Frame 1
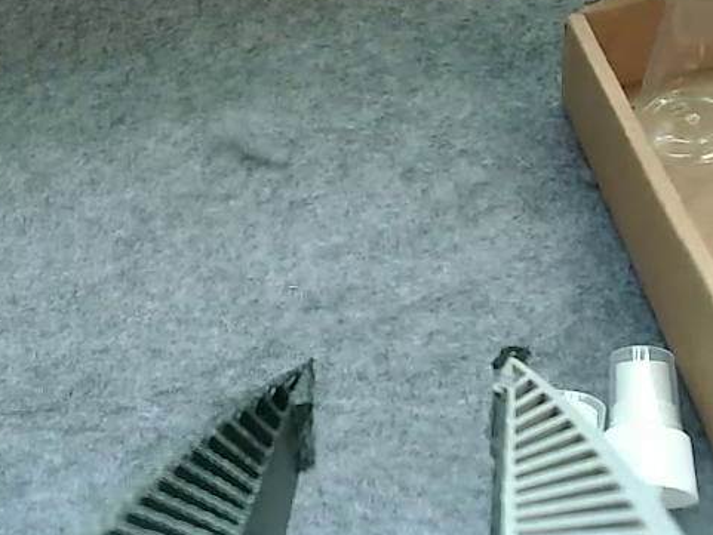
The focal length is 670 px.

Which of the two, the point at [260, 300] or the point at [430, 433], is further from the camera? The point at [260, 300]
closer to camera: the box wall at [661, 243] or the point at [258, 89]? The box wall at [661, 243]
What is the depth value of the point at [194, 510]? 91 millimetres
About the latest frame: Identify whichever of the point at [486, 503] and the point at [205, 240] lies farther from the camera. The point at [205, 240]
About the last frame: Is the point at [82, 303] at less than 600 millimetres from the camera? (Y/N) Y
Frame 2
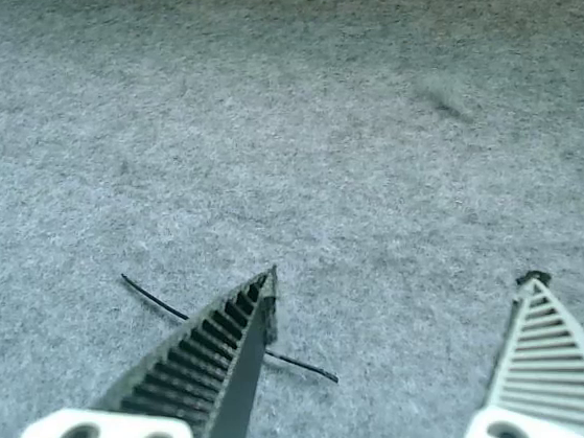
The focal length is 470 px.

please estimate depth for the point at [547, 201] 220 millimetres
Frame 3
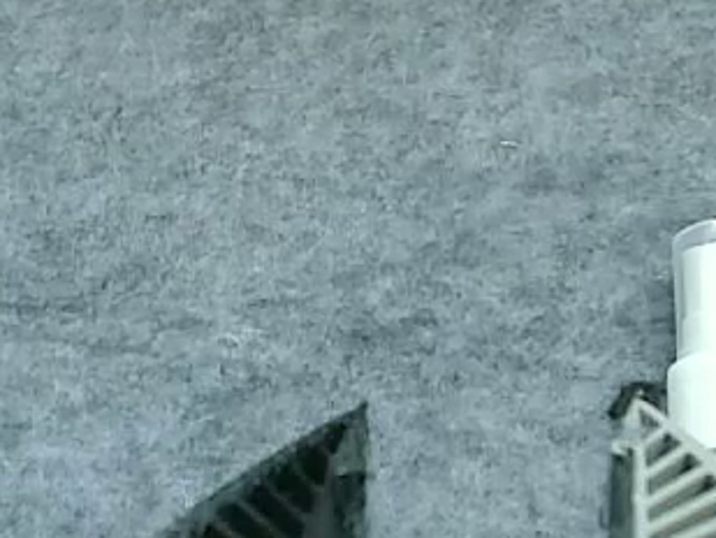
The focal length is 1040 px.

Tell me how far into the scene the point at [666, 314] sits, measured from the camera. 188 millimetres
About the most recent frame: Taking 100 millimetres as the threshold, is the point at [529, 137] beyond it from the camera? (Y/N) Y
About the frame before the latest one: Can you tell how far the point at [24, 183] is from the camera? 263 millimetres
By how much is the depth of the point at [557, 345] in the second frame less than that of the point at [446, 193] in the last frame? 114 millimetres
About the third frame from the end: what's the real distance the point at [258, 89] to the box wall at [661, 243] 181 millimetres
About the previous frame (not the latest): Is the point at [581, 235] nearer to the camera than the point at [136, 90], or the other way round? The point at [581, 235]
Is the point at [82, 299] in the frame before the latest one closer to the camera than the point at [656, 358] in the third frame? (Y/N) N
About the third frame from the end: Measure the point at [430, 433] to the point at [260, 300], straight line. 78 millimetres
